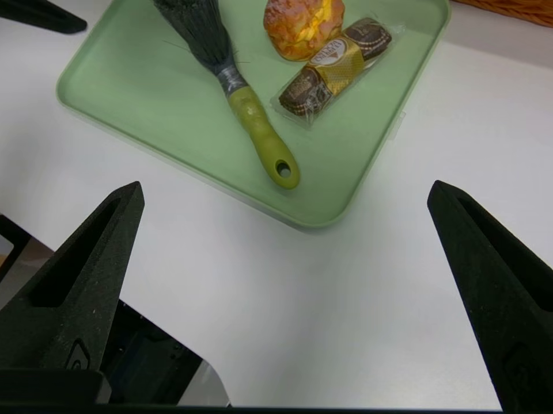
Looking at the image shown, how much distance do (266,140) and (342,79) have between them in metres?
0.091

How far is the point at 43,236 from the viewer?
38.9 cm

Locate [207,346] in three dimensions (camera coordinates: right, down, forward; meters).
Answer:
(-0.061, 0.122, 0.323)

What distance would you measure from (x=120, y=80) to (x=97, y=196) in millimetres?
144

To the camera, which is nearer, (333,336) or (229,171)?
(333,336)

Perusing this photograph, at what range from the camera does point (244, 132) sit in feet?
1.232

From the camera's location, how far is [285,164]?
34.0 centimetres

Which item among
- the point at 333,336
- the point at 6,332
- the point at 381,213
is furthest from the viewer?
the point at 381,213

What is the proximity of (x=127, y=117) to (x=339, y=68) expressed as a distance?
0.774 feet

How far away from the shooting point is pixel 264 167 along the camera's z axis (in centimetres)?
34.3

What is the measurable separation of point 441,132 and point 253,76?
0.630 ft

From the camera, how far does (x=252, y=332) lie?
320 millimetres

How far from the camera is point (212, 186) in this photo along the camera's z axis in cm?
36.7

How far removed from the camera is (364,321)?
306 millimetres

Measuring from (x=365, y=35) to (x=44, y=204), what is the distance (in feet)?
1.239

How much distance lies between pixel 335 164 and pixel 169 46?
0.808ft

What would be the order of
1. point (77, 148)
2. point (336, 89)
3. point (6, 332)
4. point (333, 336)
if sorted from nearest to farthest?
point (6, 332), point (333, 336), point (336, 89), point (77, 148)

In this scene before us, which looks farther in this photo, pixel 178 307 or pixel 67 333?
pixel 178 307

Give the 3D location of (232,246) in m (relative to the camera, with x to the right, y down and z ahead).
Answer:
(-0.041, 0.037, 0.345)

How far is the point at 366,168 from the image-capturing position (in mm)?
341

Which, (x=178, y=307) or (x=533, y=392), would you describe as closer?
(x=533, y=392)

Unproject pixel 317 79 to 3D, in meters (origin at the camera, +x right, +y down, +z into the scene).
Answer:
(0.037, -0.116, 0.342)

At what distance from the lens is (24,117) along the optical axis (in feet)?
1.462
